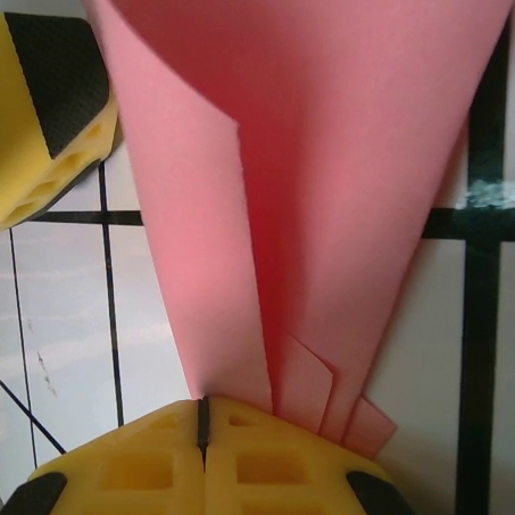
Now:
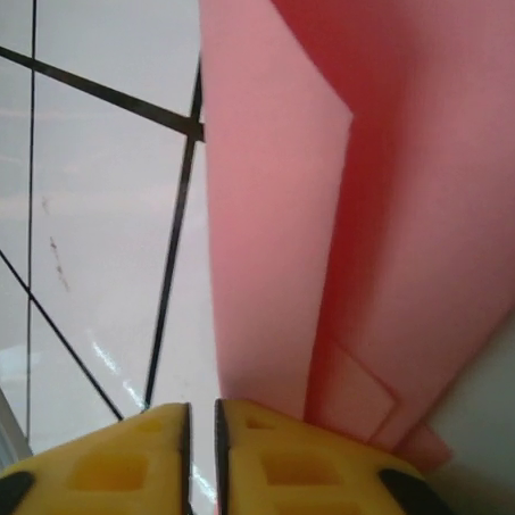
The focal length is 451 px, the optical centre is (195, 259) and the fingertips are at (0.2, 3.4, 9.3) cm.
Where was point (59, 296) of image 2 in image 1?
[50, 404]
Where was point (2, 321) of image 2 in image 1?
[14, 458]
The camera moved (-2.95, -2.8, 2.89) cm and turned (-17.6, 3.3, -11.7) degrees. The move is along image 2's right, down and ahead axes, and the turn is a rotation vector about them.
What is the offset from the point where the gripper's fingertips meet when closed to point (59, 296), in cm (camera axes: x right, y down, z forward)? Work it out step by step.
Match in image 1: (50, 404)
Lens distortion: small
Corrected for the turn = (50, 404) rotated by (17.6, -3.3, 11.7) degrees = (15, 229)
Shift in y = 229 - 296 = -67 px
Pixels from centre = 229 - 259 = -30 px
Depth = (focal length · move down - pixels from centre · move ahead) / shift = (451 · (-2.8) - (-30) · 2.89) / (-67) = (-1262.8 - (-86.7)) / (-67) = -1176.1 / (-67) = 17.6 cm
Right of the camera = (x - centre x) · depth / focal length = (59 - 195) · 17.6 / 451 = -5.3 cm
Down from the camera = (y - centre y) · depth / focal length = (296 - 259) · 17.6 / 451 = 1.4 cm
Offset = (right, down, depth) - fingertips = (-5.3, 1.4, 17.6) - (0.2, 3.4, 9.3) = (-5.5, -2.0, 8.3) cm
Between the fingers? no
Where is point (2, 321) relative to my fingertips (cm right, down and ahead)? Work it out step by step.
Match in image 1: (14, 458)
Lens distortion: small
Corrected for the turn = (14, 458) rotated by (17.6, -3.3, 11.7) degrees = (-25, 272)
Shift in y = 272 - 321 = -49 px
Pixels from centre = 272 - 259 = 13 px
Depth = (focal length · move down - pixels from centre · move ahead) / shift = (451 · (-2.8) - 13 · 2.89) / (-49) = (-1262.8 - 37.57) / (-49) = -1300.37 / (-49) = 26.5 cm
Right of the camera = (x - centre x) · depth / focal length = (2 - 195) · 26.5 / 451 = -11.3 cm
Down from the camera = (y - centre y) · depth / focal length = (321 - 259) · 26.5 / 451 = 3.6 cm
Offset = (right, down, depth) - fingertips = (-11.3, 3.6, 26.5) - (0.2, 3.4, 9.3) = (-11.5, 0.2, 17.2) cm
Between the fingers? no
